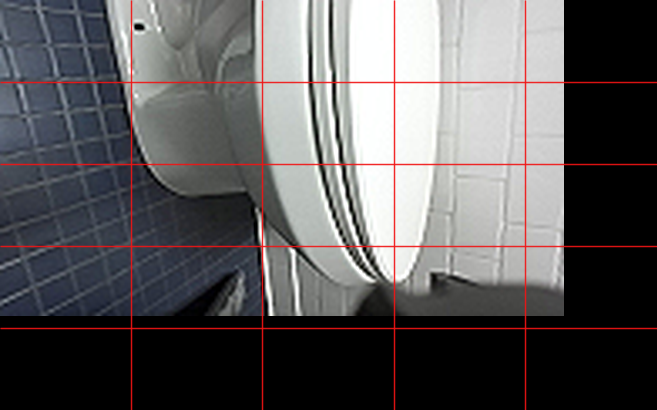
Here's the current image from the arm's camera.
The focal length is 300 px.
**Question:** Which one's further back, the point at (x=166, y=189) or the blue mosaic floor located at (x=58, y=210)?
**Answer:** The point at (x=166, y=189)

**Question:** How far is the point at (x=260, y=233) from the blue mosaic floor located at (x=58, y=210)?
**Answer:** 53.5 cm

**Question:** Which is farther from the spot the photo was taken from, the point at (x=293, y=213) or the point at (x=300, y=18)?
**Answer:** The point at (x=293, y=213)

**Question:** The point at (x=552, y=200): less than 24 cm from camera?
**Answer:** No

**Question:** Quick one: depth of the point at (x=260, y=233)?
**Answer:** 91.0 cm

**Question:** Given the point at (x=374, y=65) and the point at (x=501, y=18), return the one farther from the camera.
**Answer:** The point at (x=501, y=18)

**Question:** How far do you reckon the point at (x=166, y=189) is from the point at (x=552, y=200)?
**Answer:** 70.6 cm

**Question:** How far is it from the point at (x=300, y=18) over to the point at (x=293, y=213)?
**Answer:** 19.3 cm

